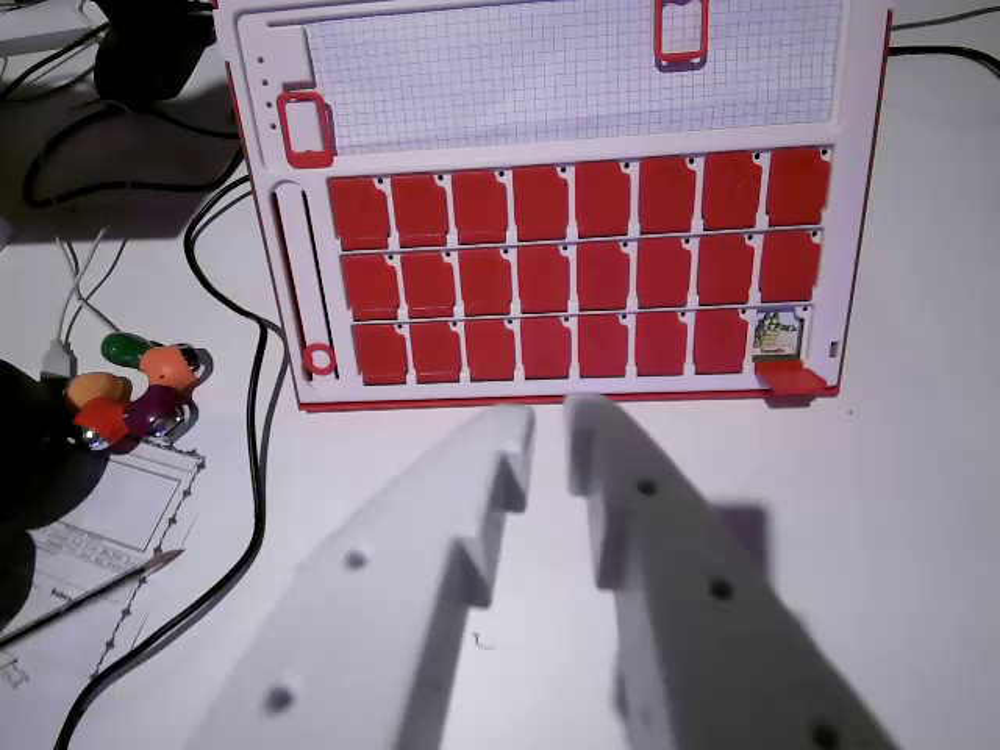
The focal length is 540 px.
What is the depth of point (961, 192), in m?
0.359
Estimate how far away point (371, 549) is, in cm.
6.7
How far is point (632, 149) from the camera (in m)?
0.262
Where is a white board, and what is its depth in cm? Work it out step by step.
Position in the image: (855, 235)
Edge pixels: (257, 204), (866, 204)
Size in the image = 866 - 257 = 609 px
Actual size ≈ 30.3 cm
Depth = focal length · actual size / size in the image = 540 · 30.3 / 609 = 26.9 cm
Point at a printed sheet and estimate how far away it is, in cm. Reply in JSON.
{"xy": [110, 532], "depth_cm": 30.3}
